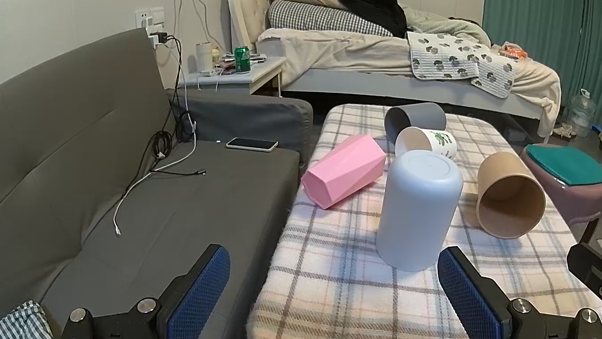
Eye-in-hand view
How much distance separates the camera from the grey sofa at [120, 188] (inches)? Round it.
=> Approximately 24 inches
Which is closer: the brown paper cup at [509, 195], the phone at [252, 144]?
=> The brown paper cup
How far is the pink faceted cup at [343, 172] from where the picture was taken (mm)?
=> Approximately 315 millimeters
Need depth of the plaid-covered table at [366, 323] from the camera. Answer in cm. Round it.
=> Approximately 21 centimeters
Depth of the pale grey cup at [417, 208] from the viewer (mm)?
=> Approximately 216 millimeters
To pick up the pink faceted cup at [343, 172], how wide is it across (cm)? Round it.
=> Approximately 6 centimeters
